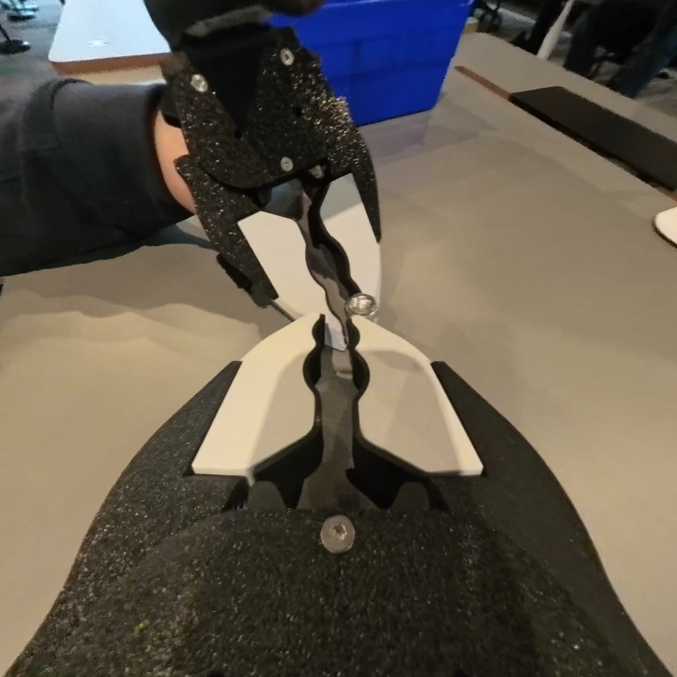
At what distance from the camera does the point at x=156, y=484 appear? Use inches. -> About 2.3 in
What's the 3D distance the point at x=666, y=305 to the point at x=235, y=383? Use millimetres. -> About 305 mm
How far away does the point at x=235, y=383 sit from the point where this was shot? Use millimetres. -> About 85 mm
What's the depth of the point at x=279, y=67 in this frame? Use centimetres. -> About 12.6 cm
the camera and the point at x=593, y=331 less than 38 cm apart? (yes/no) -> Yes
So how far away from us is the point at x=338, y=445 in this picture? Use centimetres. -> About 15.4 cm
